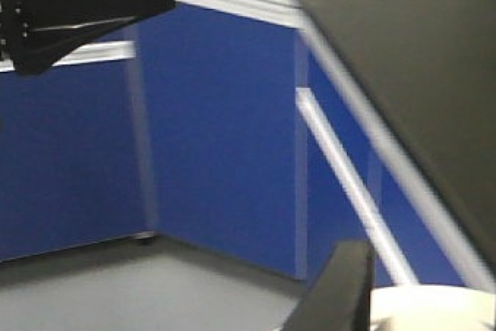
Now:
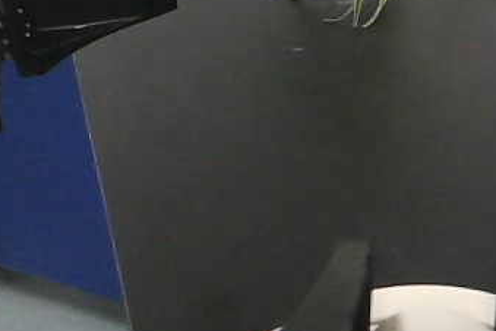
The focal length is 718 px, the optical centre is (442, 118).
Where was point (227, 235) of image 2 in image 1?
out of view
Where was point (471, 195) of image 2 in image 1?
out of view
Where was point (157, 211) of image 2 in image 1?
[473, 172]
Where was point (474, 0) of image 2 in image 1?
out of view
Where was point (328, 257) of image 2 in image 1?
out of view
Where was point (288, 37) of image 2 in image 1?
out of view
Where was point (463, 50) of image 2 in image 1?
out of view
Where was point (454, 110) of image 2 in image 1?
out of view
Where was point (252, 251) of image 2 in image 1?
out of view
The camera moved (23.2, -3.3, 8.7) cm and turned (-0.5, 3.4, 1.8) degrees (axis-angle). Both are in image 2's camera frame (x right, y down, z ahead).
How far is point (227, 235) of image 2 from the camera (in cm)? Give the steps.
Same point in image 1: out of view, so can't triangulate
Depth: about 58.9 cm
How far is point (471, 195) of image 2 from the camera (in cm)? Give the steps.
Same point in image 1: out of view, so can't triangulate
Depth: about 66.3 cm
